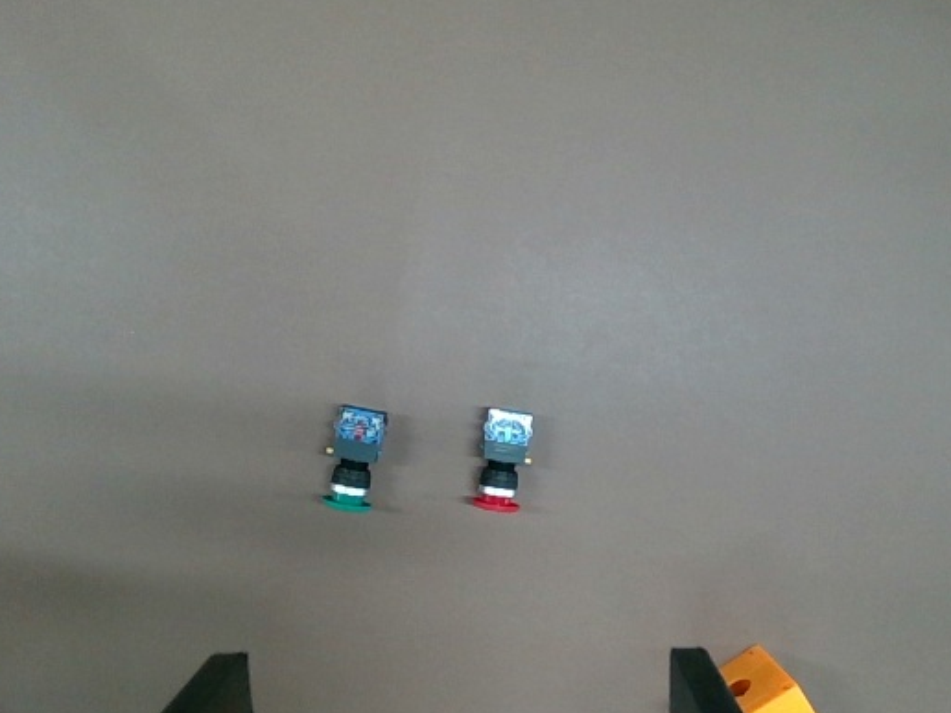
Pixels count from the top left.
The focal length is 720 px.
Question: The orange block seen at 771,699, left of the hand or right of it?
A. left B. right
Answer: B. right

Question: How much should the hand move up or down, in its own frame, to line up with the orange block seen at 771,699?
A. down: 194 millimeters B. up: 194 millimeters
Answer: A. down: 194 millimeters

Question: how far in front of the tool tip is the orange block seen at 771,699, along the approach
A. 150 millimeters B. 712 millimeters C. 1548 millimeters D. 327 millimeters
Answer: D. 327 millimeters

